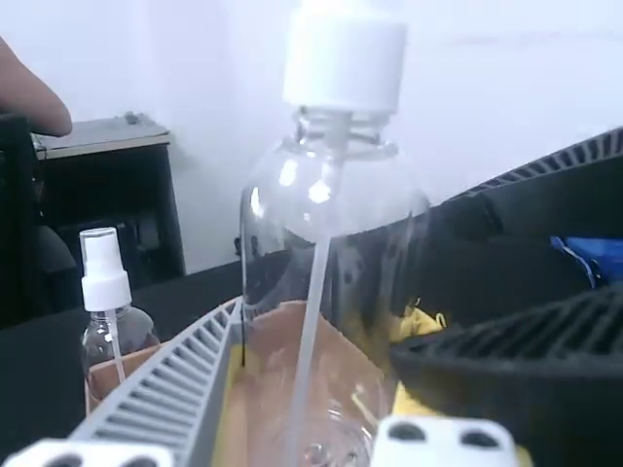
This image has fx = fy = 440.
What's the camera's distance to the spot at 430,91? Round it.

34 in.

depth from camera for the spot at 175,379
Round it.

4 in.

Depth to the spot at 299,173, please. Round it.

4 in.

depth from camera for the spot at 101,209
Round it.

63 in.

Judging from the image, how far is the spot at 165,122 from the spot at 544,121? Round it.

53 in.

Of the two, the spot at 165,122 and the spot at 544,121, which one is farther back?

The spot at 165,122.

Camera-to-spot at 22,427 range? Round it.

12 in.

